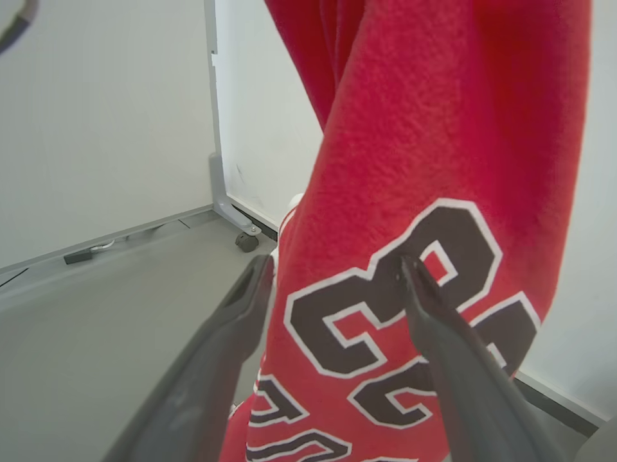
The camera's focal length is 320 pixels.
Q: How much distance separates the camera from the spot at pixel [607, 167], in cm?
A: 38.6
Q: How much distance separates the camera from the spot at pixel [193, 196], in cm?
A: 98.2
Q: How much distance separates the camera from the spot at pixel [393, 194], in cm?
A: 11.1
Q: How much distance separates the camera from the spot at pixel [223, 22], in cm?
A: 84.6
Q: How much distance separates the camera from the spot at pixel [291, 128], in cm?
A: 80.7
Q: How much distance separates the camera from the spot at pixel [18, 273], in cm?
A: 81.0
